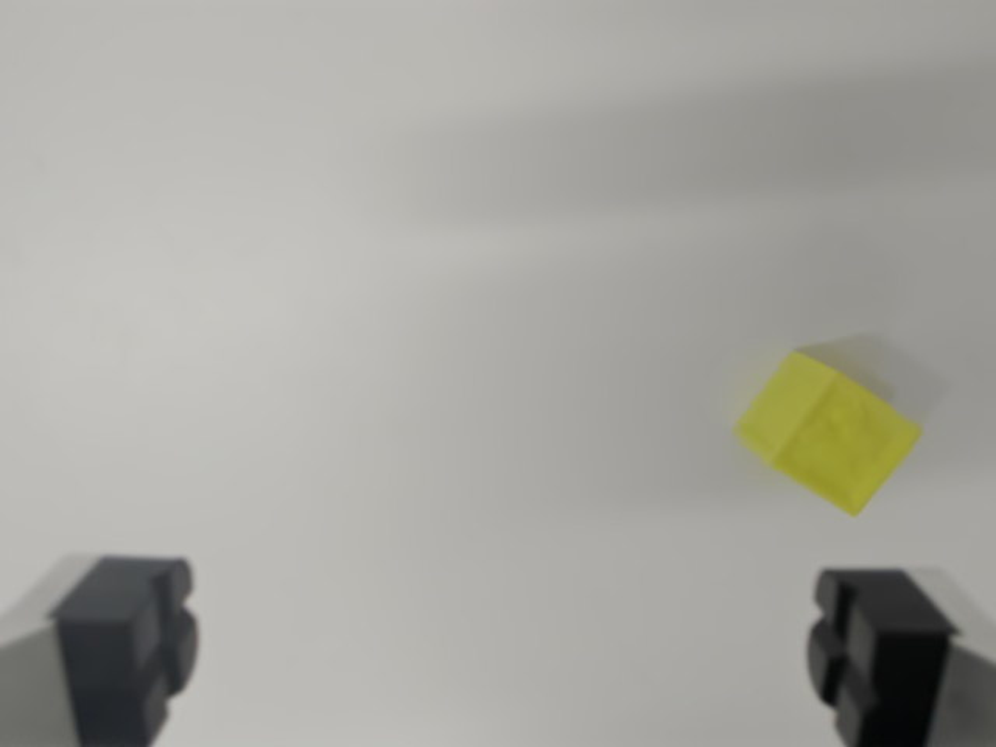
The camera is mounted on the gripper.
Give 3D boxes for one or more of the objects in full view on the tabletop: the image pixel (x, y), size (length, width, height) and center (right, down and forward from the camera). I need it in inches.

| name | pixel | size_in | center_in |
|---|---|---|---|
| yellow cube | [810, 422] | [2.4, 2.1, 2.2] | [6.4, 1.0, 15.7] |

